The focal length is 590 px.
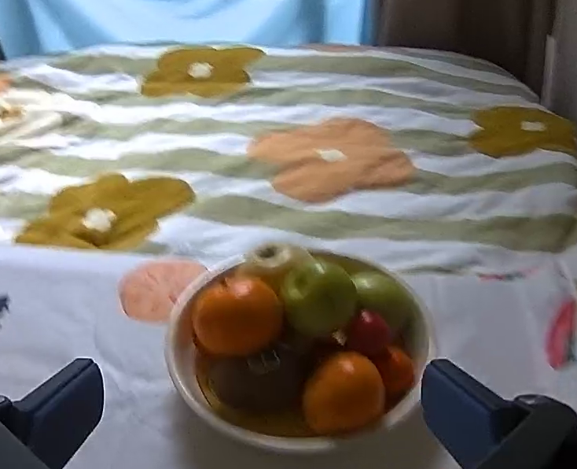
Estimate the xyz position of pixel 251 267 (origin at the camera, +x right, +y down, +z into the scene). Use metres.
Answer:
(-0.029, 0.025, 0.449)

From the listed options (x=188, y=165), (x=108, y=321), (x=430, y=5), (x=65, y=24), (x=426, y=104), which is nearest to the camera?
(x=108, y=321)

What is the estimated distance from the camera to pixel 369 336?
40.2cm

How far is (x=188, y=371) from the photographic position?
0.41 m

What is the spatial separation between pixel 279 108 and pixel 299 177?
0.849 feet

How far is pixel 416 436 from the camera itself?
391 millimetres

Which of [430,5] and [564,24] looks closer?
[564,24]

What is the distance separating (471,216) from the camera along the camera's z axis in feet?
2.93

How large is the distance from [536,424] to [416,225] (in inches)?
32.03

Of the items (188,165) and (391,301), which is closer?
(391,301)

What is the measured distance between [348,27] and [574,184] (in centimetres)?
100.3

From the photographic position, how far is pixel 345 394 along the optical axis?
0.37 m

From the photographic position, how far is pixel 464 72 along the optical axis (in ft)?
4.39

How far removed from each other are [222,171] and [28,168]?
390 millimetres

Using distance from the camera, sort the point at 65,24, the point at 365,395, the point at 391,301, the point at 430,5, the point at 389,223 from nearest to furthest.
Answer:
the point at 365,395, the point at 391,301, the point at 389,223, the point at 430,5, the point at 65,24

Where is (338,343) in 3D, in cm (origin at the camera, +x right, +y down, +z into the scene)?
(3.5, 7.6, 40.6)

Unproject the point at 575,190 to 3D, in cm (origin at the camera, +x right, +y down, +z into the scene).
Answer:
(47.6, -7.3, 88.8)

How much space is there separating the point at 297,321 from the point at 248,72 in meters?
1.00

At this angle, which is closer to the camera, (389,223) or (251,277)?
(251,277)

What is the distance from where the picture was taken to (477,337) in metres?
0.46

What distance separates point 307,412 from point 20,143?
0.97 m

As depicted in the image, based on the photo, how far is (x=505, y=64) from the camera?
4.995 ft

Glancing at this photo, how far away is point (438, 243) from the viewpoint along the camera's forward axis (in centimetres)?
84.2
